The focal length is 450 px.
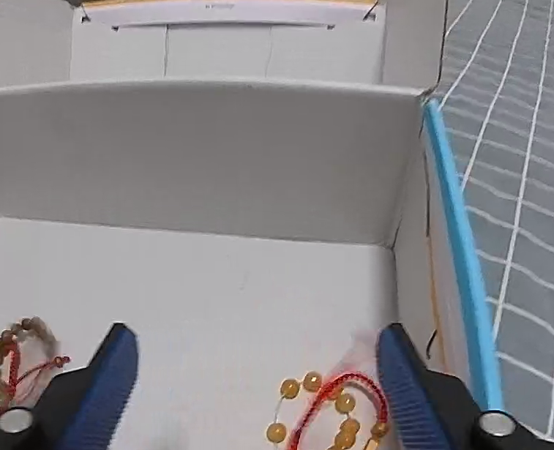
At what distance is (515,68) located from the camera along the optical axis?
513 mm

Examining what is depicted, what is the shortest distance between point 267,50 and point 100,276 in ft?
0.922

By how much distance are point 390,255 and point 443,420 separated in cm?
22.4

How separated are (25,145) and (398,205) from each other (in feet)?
0.811

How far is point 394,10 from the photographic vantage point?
0.363 metres

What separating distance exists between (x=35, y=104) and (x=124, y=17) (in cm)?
24.9

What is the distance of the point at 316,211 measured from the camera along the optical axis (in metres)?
0.284

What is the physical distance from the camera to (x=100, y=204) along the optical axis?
11.91 inches

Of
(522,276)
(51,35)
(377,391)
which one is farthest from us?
(51,35)

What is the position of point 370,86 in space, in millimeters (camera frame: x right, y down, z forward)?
(48, -71, 220)

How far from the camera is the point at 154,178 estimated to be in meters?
0.279

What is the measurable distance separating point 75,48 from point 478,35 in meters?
0.555

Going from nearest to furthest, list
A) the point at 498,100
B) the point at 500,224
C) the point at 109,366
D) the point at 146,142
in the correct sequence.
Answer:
the point at 109,366, the point at 146,142, the point at 500,224, the point at 498,100

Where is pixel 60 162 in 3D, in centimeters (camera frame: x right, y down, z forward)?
(-14.5, -4.2, 27.6)

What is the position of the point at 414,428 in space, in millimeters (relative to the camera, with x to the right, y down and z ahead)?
(30, 44, 88)

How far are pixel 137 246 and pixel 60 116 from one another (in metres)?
0.106

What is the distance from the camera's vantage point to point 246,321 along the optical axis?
0.873 ft

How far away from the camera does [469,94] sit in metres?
0.459

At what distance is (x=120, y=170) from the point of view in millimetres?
277

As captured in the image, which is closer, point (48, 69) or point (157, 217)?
point (157, 217)

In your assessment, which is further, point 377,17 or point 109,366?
point 377,17

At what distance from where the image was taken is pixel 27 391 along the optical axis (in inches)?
8.98

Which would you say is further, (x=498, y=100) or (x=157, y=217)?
(x=498, y=100)
